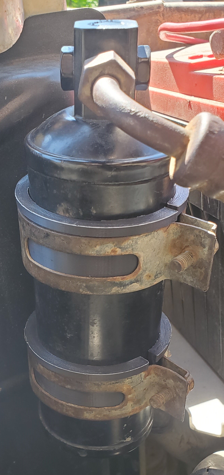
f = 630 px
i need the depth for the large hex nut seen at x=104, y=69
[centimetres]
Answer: Approximately 28.5cm.
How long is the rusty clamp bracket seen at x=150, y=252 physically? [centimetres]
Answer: Approximately 9.8cm.
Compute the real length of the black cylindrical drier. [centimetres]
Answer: Approximately 22.3cm.
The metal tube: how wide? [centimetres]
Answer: Approximately 1.3cm.
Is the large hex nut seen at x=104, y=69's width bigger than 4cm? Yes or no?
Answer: No.
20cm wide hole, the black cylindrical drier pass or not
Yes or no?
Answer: Yes.
